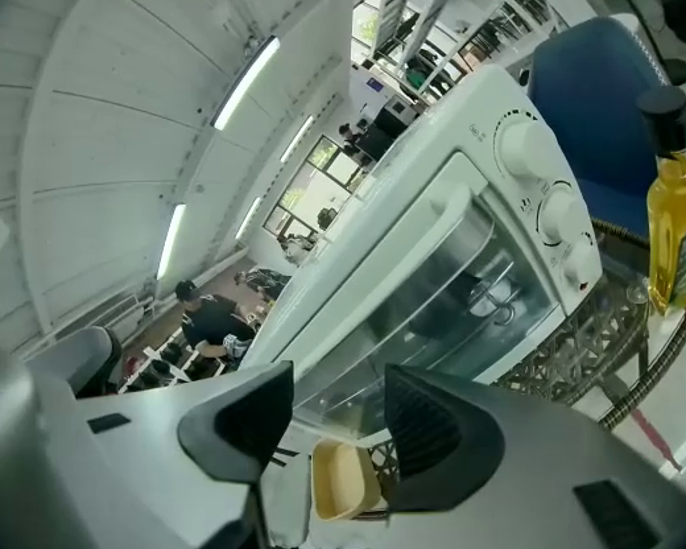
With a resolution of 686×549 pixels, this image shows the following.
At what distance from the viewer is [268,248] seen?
4.406 meters

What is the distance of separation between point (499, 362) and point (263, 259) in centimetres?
474.9

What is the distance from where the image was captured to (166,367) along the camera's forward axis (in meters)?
1.881

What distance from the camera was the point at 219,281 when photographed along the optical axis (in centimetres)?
398.0

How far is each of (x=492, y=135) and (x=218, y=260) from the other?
5.121m

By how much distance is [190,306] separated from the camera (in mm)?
1473

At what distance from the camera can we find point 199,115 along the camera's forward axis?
160.0 centimetres

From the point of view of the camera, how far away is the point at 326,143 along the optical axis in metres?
3.652

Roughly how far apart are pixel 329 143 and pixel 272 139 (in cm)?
118.4

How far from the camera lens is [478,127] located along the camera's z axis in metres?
0.089

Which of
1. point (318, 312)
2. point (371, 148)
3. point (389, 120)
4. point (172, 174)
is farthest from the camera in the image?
point (371, 148)

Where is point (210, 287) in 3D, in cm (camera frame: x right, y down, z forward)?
(-286.2, 29.5, 380.5)

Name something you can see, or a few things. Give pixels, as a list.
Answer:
- wire-mesh table [594,337]

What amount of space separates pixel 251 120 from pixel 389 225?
12.373ft

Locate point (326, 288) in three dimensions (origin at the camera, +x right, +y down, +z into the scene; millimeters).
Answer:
(-12, 10, 142)

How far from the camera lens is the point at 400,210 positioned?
11.7 centimetres

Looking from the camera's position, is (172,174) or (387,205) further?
(172,174)

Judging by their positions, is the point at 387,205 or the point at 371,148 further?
the point at 371,148
